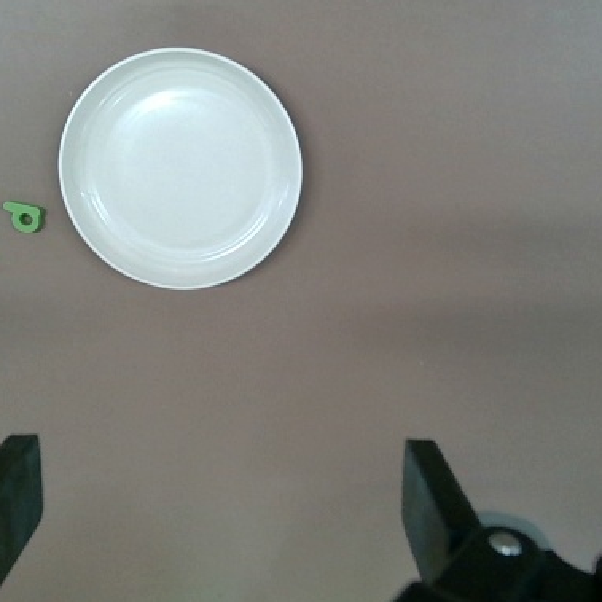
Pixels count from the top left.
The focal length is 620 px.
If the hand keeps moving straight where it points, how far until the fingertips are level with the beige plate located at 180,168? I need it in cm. 37.0 cm
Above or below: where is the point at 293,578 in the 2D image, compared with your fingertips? below
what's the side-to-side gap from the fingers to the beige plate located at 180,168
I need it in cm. left: 6.0 cm
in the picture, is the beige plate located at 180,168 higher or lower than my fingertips higher
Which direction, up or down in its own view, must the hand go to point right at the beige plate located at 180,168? up
